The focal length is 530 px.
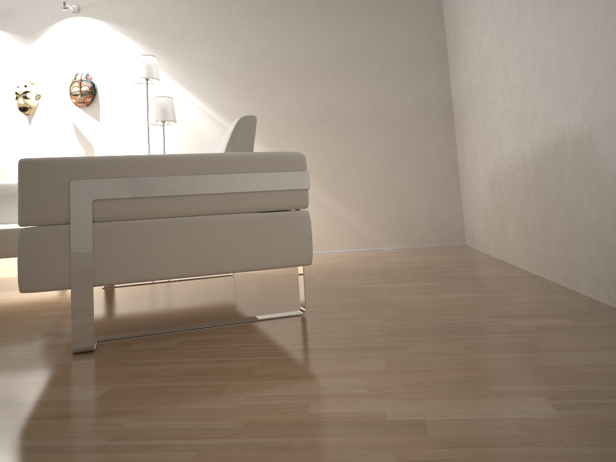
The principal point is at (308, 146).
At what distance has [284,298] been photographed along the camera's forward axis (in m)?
2.26

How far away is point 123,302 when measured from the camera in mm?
2425

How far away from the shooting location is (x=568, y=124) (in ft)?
6.39

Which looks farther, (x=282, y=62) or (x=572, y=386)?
(x=282, y=62)

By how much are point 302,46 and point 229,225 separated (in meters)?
3.15

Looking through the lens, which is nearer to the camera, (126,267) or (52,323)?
(126,267)

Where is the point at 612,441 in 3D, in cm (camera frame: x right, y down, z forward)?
(46, 44, 79)

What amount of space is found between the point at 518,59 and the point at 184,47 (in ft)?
10.3

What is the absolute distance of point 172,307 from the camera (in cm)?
223

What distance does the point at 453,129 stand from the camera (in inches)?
173

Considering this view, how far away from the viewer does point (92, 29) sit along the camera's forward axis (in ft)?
16.1

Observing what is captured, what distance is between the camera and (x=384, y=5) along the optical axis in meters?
4.59

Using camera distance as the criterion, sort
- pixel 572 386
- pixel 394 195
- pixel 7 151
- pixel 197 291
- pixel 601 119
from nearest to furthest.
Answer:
pixel 572 386, pixel 601 119, pixel 197 291, pixel 394 195, pixel 7 151

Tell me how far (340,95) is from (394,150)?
66 centimetres

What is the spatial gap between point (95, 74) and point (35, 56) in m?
0.63

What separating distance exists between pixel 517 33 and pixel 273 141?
2501 millimetres

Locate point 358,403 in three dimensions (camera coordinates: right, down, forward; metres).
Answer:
(0.10, 0.49, 1.01)

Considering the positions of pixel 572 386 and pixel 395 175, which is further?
pixel 395 175

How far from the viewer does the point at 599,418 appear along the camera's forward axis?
0.87 metres

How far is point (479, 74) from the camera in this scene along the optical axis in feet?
11.0

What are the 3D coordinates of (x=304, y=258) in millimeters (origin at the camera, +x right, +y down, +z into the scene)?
(-11, 377, 1771)

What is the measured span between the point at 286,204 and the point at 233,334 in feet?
1.45

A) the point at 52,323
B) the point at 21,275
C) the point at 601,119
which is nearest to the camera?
the point at 21,275
